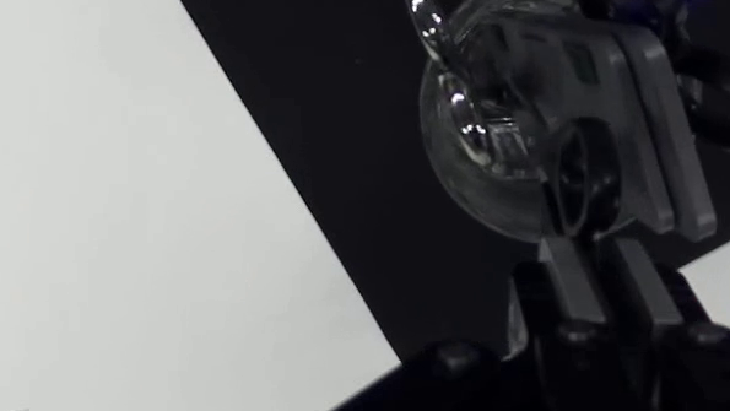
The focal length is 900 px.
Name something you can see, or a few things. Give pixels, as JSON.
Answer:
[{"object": "black loop handle", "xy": [584, 176]}]

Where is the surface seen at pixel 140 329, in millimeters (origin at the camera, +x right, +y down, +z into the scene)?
(-99, 55, 408)

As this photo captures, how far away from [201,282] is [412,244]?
0.095m

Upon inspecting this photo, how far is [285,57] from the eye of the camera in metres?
0.374

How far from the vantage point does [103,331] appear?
409 millimetres

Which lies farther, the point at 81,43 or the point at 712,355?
the point at 81,43

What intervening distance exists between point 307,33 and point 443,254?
4.42 inches

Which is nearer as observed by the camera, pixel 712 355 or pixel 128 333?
pixel 712 355

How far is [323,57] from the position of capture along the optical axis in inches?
14.68

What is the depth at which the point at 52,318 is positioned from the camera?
1.336 ft

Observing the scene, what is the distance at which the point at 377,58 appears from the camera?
372 mm

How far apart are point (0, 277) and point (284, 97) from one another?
147mm

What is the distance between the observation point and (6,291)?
0.404 m

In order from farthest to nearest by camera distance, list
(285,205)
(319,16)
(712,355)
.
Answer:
(285,205) > (319,16) > (712,355)

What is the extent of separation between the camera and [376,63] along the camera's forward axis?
1.223 feet

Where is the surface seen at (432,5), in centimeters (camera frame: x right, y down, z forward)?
(2.7, -7.9, 35.0)

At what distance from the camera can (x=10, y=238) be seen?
0.398 metres

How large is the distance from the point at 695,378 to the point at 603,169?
2.75 inches
